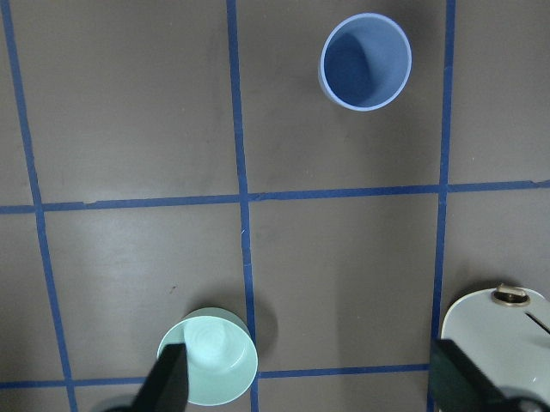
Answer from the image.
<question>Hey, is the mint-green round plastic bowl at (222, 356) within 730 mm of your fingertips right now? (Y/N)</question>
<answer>Y</answer>
